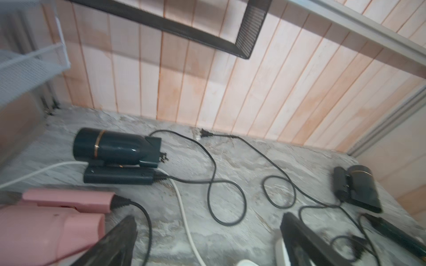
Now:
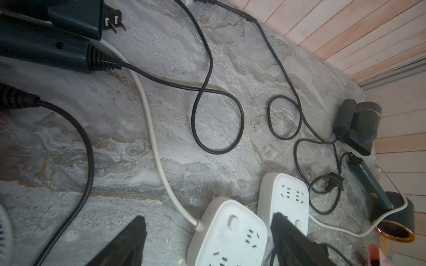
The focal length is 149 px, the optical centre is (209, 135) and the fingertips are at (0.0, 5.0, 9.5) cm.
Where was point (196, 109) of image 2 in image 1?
[210, 195]
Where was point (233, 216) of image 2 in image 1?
out of view
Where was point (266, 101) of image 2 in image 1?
[260, 182]
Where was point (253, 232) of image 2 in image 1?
out of view
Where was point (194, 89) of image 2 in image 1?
[206, 183]
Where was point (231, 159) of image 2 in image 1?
[242, 229]
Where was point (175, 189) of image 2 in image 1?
[202, 257]
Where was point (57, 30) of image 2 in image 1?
[141, 168]
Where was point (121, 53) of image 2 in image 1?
[165, 171]
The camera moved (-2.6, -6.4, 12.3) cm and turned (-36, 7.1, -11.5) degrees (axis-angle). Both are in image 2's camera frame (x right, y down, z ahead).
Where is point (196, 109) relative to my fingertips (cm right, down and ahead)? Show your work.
Match in image 1: (210, 195)
Lens distortion: small, but non-square pixels can throw off triangulation
Estimated depth ≈ 22.5 cm
Right of the camera ≈ -1.9 cm
Down from the camera ≈ -3.7 cm
From the fingertips = (right, down, depth) − fingertips = (-1.9, -3.7, 22.5) − (0.0, 5.0, 9.5) = (-1.9, -8.7, 13.0) cm
Would closing now pinch that exact spot? no
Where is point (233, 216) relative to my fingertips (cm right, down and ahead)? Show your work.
Match in image 1: out of view, so can't triangulate
Estimated depth ≈ 19.2 cm
Right of the camera ≈ 3.2 cm
Down from the camera ≈ 9.7 cm
From the fingertips = (right, down, depth) − fingertips = (3.2, 9.7, 19.2) − (0.0, 5.0, 9.5) = (3.2, 4.7, 9.7) cm
Would closing now pinch that exact spot? no
